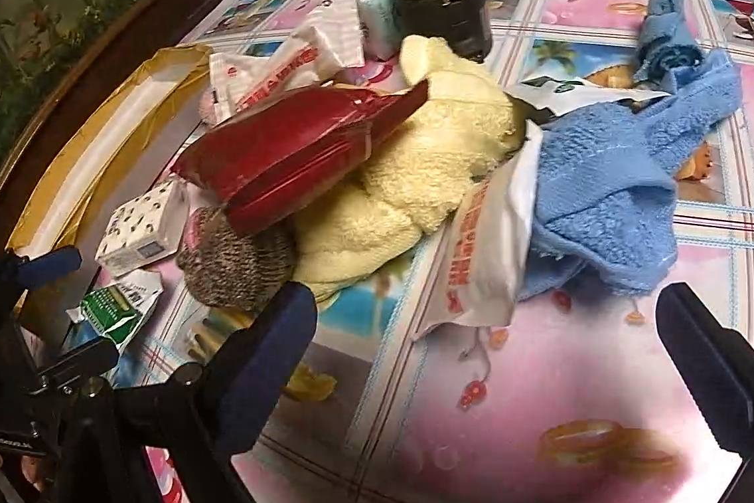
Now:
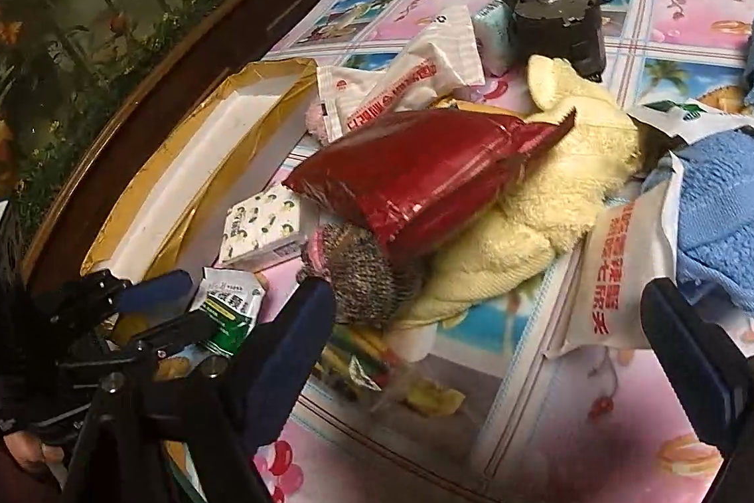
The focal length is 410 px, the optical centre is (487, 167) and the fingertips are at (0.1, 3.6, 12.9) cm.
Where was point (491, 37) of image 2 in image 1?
[375, 20]
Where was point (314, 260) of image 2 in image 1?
[189, 241]
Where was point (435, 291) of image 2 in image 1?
[302, 273]
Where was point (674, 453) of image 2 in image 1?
[557, 442]
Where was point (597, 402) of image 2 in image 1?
[469, 387]
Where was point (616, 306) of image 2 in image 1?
[466, 281]
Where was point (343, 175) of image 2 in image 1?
[211, 155]
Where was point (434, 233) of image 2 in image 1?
[276, 206]
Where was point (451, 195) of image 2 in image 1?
[290, 165]
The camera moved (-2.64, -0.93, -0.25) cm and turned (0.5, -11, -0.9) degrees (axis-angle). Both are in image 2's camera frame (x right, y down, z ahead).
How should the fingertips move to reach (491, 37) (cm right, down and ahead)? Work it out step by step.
In image 1: (375, 20)
Lens distortion: too large to triangulate
Depth ≈ 27.1 cm
Right of the camera ≈ 0.3 cm
Down from the camera ≈ -8.9 cm
Offset = (right, down, depth) - fingertips = (0.3, -8.9, 27.1) - (0.1, 3.6, 12.9) = (0.2, -12.5, 14.2) cm
Between the fingers? no
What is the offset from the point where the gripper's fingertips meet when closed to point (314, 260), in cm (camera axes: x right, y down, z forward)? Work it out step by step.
In image 1: (189, 241)
Lens distortion: too large to triangulate
Depth ≈ 17.8 cm
Right of the camera ≈ -8.1 cm
Down from the camera ≈ 4.4 cm
Offset = (right, down, depth) - fingertips = (-8.1, 4.4, 17.8) - (0.1, 3.6, 12.9) = (-8.2, 0.8, 4.9) cm
Between the fingers? no
